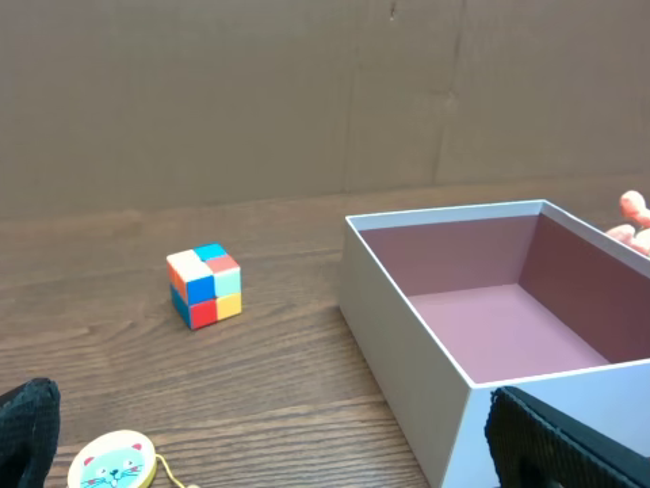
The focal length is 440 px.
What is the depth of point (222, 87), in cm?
54.5
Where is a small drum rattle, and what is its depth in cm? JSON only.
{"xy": [114, 462], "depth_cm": 25.8}
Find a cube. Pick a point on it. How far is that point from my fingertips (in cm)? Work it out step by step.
Where the fingertips would meet: at (271, 401), depth ≈ 9.5 cm
Cube: at (203, 269), depth ≈ 37.0 cm
Ahead = object depth - fingertip depth = 37.0 - 9.5 = 27.5 cm
Right of the fingertips ≈ -5.9 cm
Down from the fingertips ≈ -1.4 cm
Distance = sqrt(ahead^2 + right^2 + down^2) = sqrt(27.5^2 + (-5.9)^2 + (-1.4)^2) = 28.2 cm
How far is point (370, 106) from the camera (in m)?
0.593
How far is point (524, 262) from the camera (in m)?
0.424
